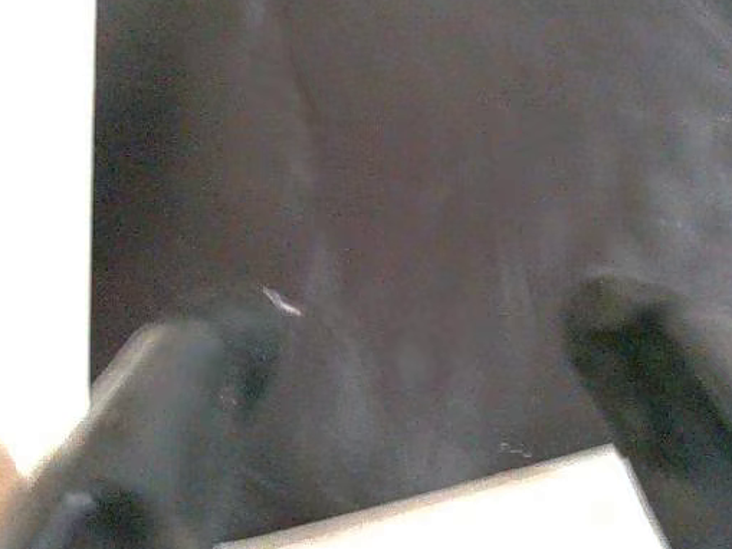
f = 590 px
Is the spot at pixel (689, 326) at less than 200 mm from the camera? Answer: yes
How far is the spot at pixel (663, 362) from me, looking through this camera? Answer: Looks like 71 mm.
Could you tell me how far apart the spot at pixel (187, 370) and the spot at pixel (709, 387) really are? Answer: Estimated: 60 mm.
